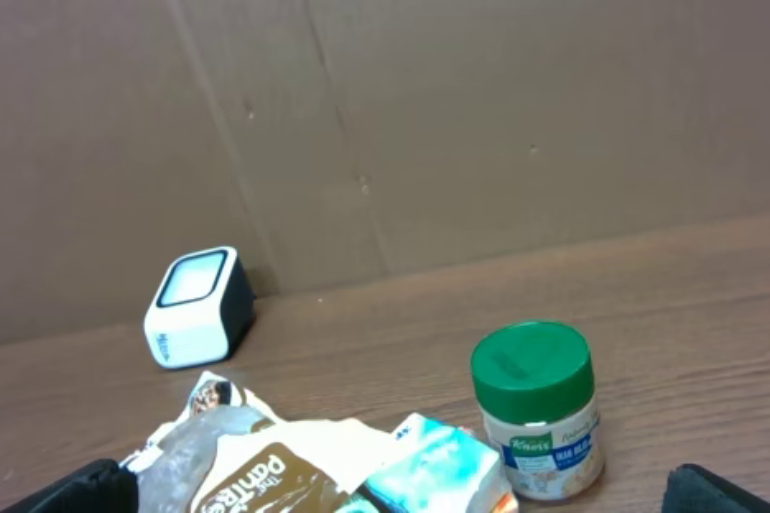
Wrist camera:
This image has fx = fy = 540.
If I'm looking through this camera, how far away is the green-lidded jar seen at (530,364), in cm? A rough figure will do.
The green-lidded jar seen at (530,364) sits about 28 cm away.
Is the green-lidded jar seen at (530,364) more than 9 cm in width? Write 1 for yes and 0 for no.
0
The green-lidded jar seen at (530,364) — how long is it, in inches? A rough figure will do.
around 4 in
